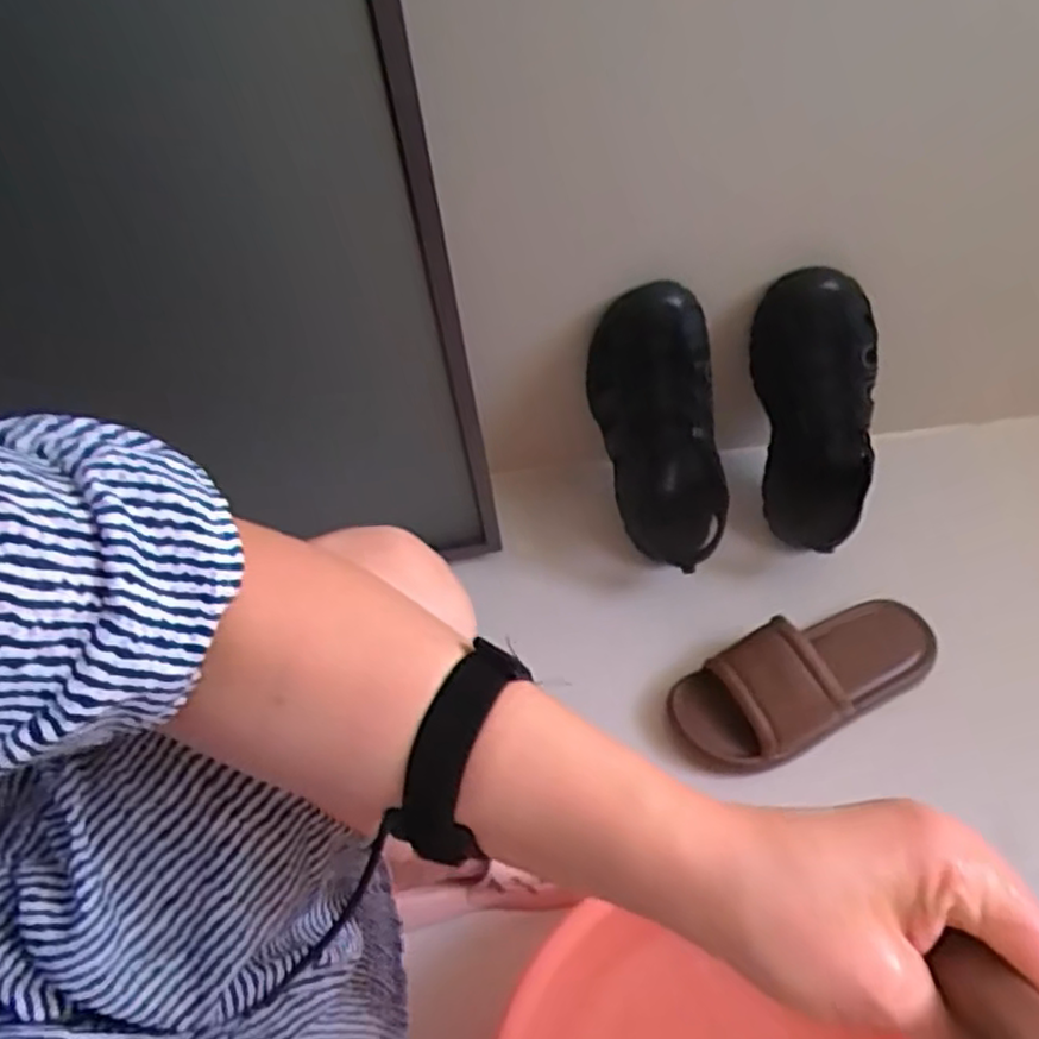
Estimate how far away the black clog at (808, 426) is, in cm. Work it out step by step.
Opposite edges: (811, 266), (811, 551)
Actual size ≈ 27.8 cm
Size in pixels = 551 - 266 = 285 px
Focal length ≈ 840 px
Depth = focal length · actual size / size in pixels = 840 · 27.8 / 285 = 81.9 cm
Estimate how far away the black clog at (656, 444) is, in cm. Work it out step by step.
Opposite edges: (649, 283), (686, 573)
Actual size ≈ 28.9 cm
Size in pixels = √((686 - 649)² + (573 - 283)²) = 292 px
Depth = focal length · actual size / size in pixels = 840 · 28.9 / 292 = 83.1 cm
